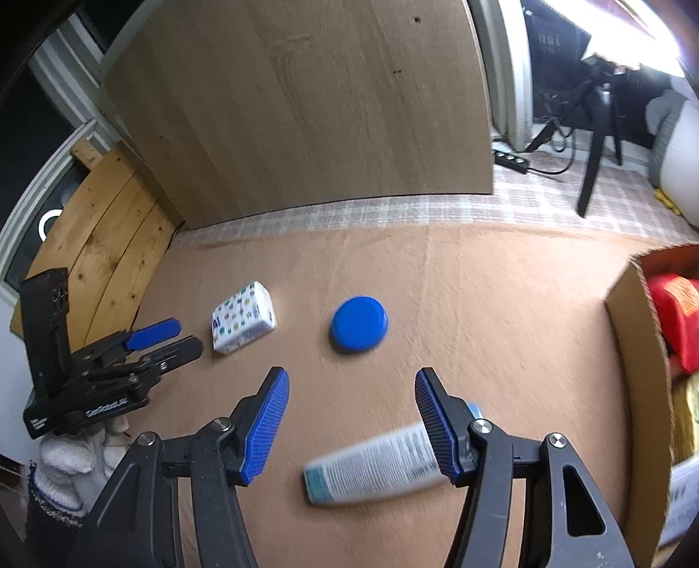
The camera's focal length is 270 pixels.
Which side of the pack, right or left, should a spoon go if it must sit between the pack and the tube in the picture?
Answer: right
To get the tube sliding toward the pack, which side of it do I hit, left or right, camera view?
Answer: right
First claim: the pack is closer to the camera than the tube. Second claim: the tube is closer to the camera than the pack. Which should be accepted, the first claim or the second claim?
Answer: the second claim
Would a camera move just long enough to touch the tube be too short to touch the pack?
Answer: yes
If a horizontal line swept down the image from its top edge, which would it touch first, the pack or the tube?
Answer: the pack
